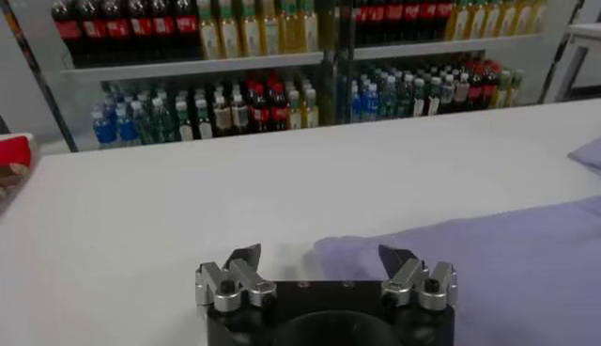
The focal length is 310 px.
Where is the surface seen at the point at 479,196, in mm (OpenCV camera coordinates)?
(187, 20, 323)

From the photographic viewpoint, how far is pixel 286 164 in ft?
1.232

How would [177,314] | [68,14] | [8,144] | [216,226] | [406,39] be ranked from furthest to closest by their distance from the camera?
1. [406,39]
2. [68,14]
3. [8,144]
4. [216,226]
5. [177,314]

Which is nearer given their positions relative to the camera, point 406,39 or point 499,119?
point 499,119

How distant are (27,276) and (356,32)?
119.3 cm

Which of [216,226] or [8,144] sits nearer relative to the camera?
[216,226]

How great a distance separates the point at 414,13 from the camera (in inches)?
46.23

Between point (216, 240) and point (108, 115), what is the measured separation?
1097mm

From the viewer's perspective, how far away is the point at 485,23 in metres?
1.253

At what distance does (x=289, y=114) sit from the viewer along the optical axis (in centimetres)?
125.7

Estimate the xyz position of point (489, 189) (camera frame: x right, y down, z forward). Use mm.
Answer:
(205, 12, 333)

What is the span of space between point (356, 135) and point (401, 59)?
48.44 inches

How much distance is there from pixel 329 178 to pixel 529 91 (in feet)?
5.092

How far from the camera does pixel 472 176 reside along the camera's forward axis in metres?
0.353

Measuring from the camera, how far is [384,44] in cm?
122.5

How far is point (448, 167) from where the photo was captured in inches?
14.45

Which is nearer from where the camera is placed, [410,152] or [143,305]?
[143,305]

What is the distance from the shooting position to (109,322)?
215 mm

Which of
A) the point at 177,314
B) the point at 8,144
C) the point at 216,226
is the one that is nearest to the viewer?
the point at 177,314

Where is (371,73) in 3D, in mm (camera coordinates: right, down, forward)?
(319, -468, 1392)

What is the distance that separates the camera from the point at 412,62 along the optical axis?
1484 millimetres

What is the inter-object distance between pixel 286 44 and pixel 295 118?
282 millimetres

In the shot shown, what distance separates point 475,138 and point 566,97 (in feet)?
8.660
